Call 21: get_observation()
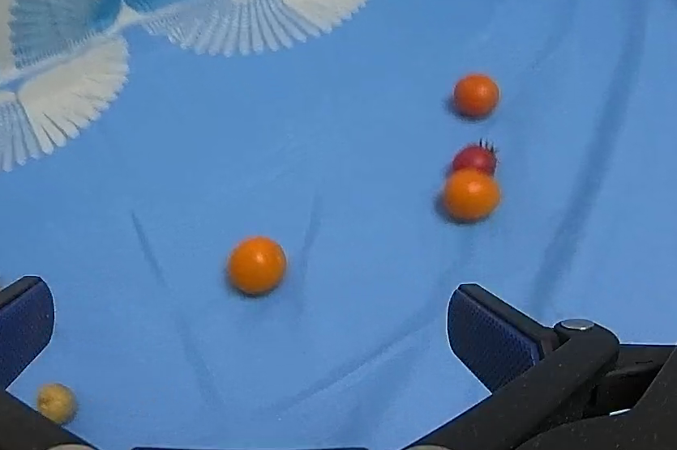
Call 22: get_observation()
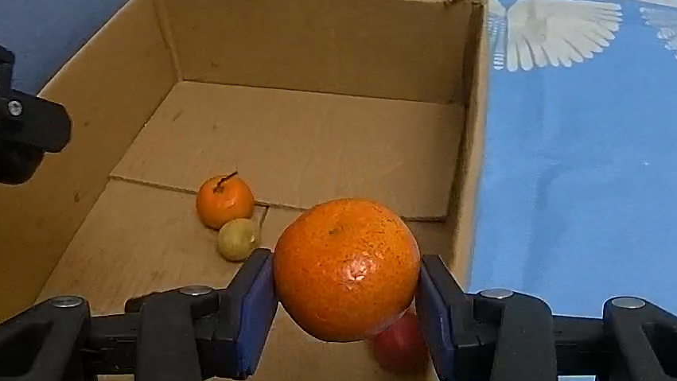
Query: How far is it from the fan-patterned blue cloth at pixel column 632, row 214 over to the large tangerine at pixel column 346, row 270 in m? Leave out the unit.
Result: 0.362
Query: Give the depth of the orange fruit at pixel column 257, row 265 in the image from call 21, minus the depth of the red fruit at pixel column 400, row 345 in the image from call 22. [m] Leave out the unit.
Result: 0.085
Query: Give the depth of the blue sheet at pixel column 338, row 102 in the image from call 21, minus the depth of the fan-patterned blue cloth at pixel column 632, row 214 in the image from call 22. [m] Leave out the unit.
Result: 0.116
